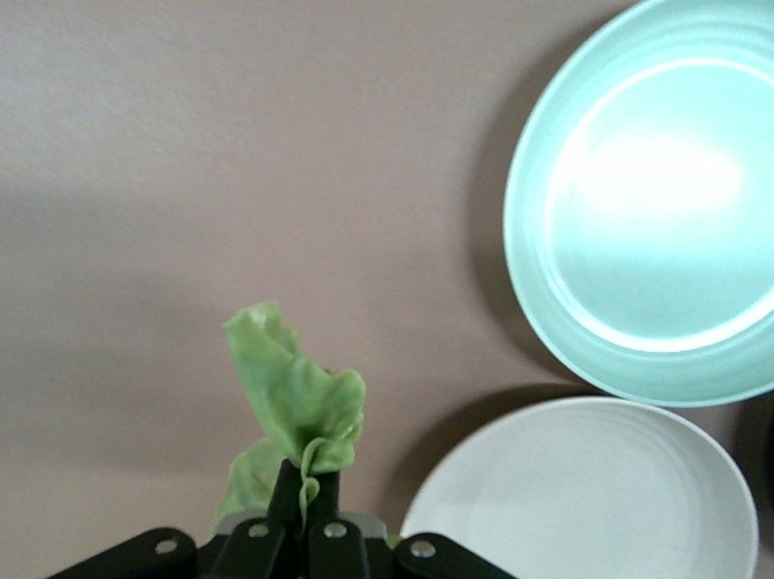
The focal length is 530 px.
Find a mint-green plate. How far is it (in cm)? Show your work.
Position in the image: (645, 193)
Endpoints: (638, 4), (638, 400)
Apparent size = 400 − 4 = 396 px
Actual size ≈ 18.5 cm
Distance = focal length × actual size / apparent size = 530 × 18.5 / 396 = 24.8 cm
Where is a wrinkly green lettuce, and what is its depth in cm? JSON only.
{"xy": [295, 392], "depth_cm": 14.3}
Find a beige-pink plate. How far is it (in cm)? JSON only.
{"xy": [584, 519], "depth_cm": 30.1}
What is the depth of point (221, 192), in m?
0.27
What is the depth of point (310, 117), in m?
0.26
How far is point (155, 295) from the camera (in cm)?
27.7
